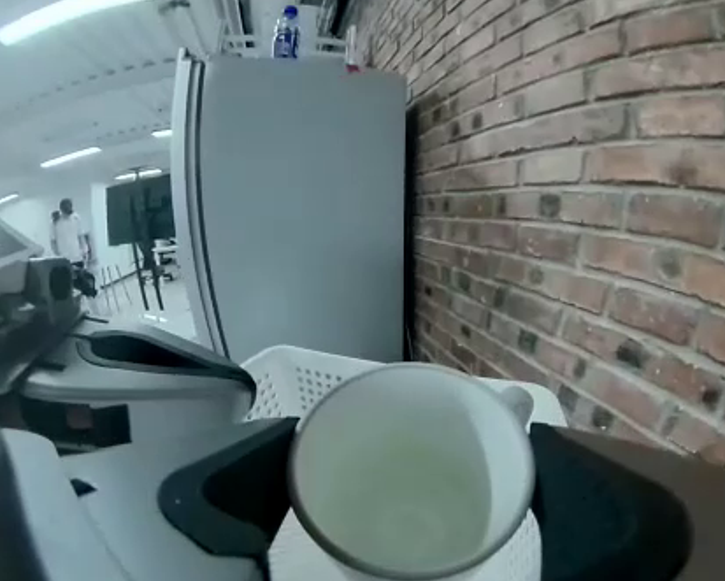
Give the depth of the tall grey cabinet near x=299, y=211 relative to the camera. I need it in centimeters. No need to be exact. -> About 62cm.
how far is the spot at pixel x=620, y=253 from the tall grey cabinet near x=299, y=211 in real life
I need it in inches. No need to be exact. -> About 24in.
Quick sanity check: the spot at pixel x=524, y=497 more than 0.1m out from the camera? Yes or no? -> No.
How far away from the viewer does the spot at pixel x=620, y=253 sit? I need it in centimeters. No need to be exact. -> About 23cm.
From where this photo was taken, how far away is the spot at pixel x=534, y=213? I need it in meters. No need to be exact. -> About 0.36m.
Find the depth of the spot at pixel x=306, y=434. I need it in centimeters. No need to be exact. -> About 8cm.
